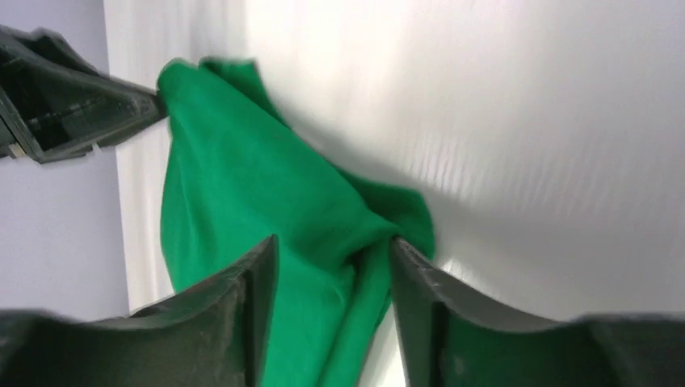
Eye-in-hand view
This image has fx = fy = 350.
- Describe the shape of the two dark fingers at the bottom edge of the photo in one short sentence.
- They are angular and narrow toward their tips.
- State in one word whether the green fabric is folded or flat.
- Folded
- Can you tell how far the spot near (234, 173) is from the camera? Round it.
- The estimated depth of the spot near (234, 173) from the camera is 21 cm.
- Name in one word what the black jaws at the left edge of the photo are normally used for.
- Gripping
